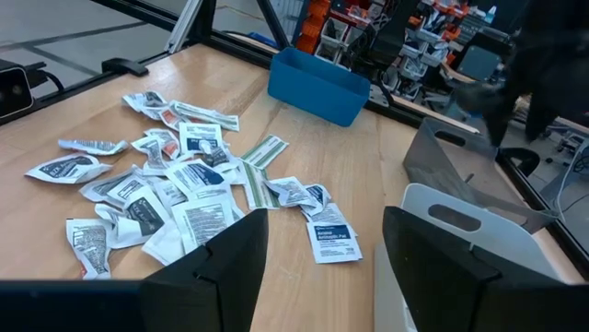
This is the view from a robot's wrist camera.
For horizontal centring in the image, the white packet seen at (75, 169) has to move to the right.
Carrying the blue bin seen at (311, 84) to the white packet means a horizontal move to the left in the frame.
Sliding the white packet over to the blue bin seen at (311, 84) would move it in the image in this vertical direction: up.
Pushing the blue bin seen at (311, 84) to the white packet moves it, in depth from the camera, closer
